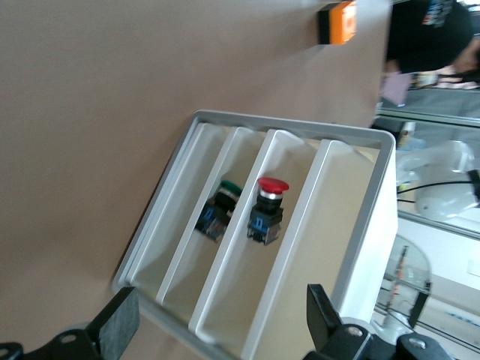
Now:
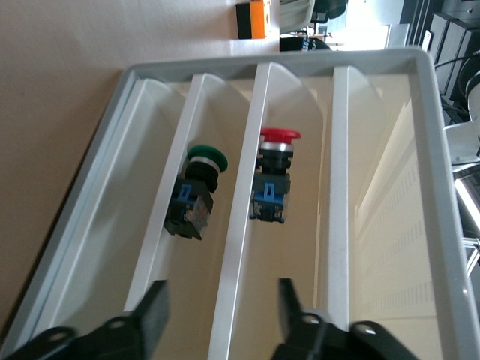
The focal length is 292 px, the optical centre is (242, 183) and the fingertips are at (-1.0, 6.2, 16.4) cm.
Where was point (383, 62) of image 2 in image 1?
[361, 140]
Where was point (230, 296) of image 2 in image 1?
[210, 286]
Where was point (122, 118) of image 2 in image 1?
[186, 152]
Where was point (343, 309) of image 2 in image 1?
[263, 314]
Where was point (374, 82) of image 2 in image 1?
[360, 150]
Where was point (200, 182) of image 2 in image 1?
[219, 208]
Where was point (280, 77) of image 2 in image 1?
[285, 139]
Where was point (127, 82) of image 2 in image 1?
[191, 125]
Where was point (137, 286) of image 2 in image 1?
[172, 266]
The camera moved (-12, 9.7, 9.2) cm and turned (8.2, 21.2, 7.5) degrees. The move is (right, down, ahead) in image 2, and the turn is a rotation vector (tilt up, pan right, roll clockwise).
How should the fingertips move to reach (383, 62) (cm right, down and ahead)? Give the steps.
Same point in image 1: (361, 140)
Lens distortion: small
Corrected for the turn = (361, 140) rotated by (-8.2, -21.2, -7.5) degrees = (243, 177)
Disparity in x = 243 − 383 = -140 px
Pixels from centre = 243 − 242 = 1 px
Depth = (focal length × move right − pixels from centre × move ahead) ÷ disparity = (292 × (-12) − 1 × 9.2) ÷ (-140) = (-3504 − 9.2) ÷ (-140) = -3513.2 ÷ (-140) = 25.1 cm
Right of the camera ≈ 12.3 cm
Down from the camera ≈ -10.5 cm
From the fingertips = (right, down, depth) − fingertips = (12.3, -10.5, 25.1) − (-1.0, 6.2, 16.4) = (13.3, -16.7, 8.7) cm
Between the fingers? no
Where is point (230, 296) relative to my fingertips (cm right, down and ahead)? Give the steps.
Same point in image 1: (210, 286)
Lens distortion: small
Corrected for the turn = (210, 286) rotated by (-8.2, -21.2, -7.5) degrees = (104, 363)
Disparity in x = 104 − 230 = -126 px
Pixels from centre = 104 − 242 = -138 px
Depth = (focal length × move right − pixels from centre × move ahead) ÷ disparity = (292 × (-12) − (-138) × 9.2) ÷ (-126) = (-3504 − (-1269.6)) ÷ (-126) = -2234.4 ÷ (-126) = 17.7 cm
Right of the camera = (x − centre x) × depth ÷ focal length = (230 − 242) × 17.7 ÷ 292 = -0.7 cm
Down from the camera = (y − centre y) × depth ÷ focal length = (296 − 183) × 17.7 ÷ 292 = 6.8 cm
From the fingertips = (right, down, depth) − fingertips = (-0.7, 6.8, 17.7) − (-1.0, 6.2, 16.4) = (0.3, 0.6, 1.3) cm
Between the fingers? maybe
